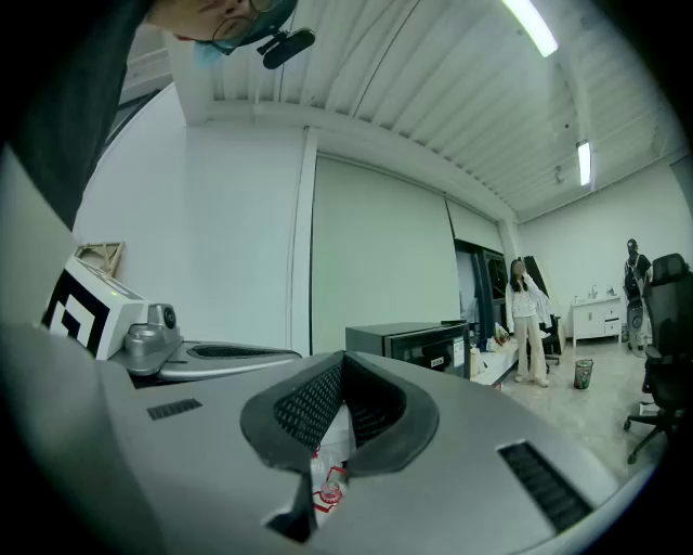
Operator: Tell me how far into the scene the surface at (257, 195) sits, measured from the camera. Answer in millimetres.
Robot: About 971 mm.
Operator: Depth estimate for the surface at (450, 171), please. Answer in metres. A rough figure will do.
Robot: About 1.84 m from the camera.
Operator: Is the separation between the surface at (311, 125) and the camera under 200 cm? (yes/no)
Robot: Yes.
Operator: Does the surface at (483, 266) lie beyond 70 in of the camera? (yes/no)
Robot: Yes.
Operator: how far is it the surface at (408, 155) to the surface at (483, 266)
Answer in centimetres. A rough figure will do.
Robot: About 208 cm, straight-line.
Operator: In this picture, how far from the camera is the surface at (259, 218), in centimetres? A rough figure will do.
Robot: Somewhere near 95 cm.
